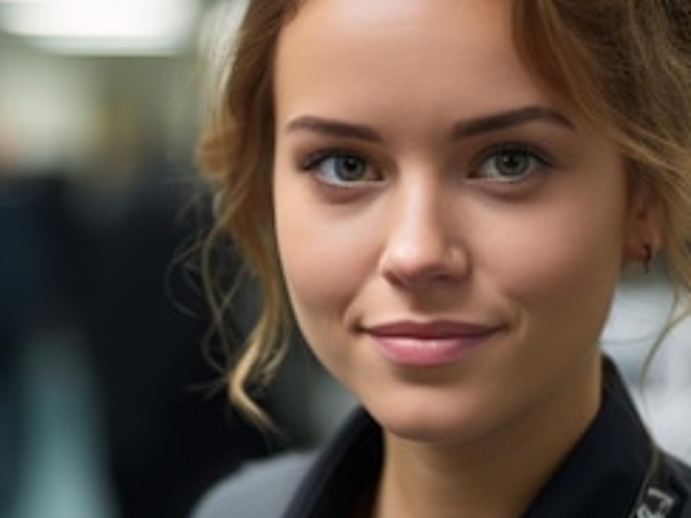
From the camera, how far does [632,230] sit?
1059 mm

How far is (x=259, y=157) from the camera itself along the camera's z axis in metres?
1.16

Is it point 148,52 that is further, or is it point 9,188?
point 148,52

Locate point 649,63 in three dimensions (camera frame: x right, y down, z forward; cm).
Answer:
(18, -11, 102)

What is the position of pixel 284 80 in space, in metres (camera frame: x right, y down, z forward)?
(-0.04, -0.11, 1.05)

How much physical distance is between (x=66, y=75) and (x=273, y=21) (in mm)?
19506

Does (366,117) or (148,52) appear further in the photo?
(148,52)

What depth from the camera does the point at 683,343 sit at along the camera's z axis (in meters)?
2.47

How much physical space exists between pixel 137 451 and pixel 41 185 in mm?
7673

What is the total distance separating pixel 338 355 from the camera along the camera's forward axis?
1.03 m

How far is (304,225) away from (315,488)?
235 millimetres

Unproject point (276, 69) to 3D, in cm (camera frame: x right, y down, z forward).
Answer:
(-4, -12, 107)

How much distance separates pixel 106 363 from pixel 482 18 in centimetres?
256

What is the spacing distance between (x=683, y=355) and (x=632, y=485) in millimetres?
1384

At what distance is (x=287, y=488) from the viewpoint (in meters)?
1.28

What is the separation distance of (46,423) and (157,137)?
8.40 meters

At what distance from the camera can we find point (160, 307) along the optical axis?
10.9ft

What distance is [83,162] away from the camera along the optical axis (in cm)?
1977

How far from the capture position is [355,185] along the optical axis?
102 centimetres

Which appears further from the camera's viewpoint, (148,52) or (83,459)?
(148,52)

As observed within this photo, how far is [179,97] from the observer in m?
2.09

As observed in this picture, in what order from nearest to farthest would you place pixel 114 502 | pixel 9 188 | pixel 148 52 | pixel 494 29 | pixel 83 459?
pixel 494 29
pixel 114 502
pixel 83 459
pixel 9 188
pixel 148 52

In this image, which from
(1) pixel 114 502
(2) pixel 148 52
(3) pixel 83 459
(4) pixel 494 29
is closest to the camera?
(4) pixel 494 29
